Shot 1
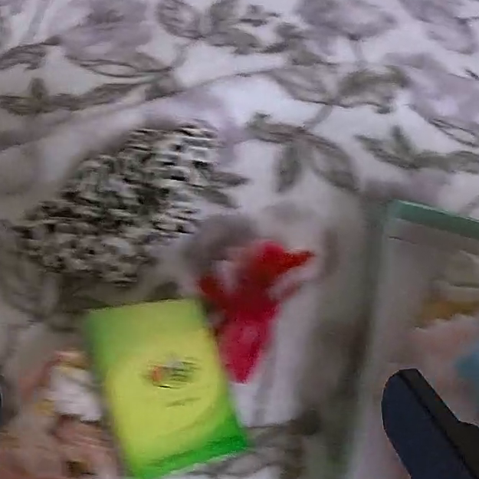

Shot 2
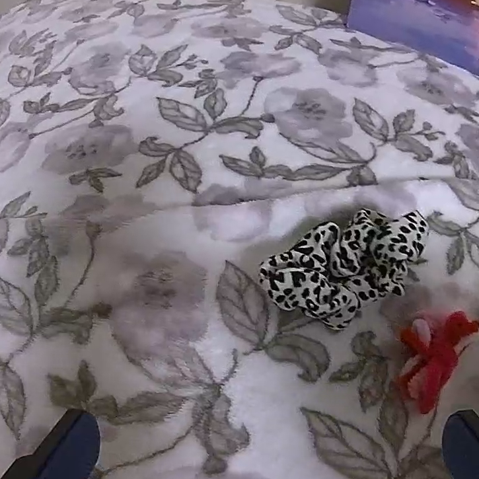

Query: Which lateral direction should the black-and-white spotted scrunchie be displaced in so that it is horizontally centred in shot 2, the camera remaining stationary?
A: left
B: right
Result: A
